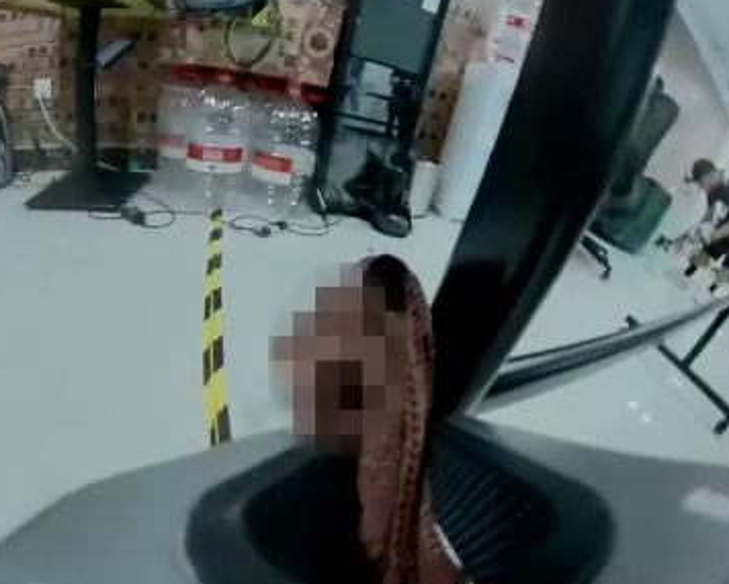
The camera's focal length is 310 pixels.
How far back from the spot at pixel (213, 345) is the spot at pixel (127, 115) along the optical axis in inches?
roughly 18.4 in

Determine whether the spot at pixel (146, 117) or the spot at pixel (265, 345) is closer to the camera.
the spot at pixel (265, 345)

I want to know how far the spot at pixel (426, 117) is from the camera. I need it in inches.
roughly 59.2 in

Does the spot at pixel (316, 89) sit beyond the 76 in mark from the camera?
no

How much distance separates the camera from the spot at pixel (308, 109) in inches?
roughly 39.0 in

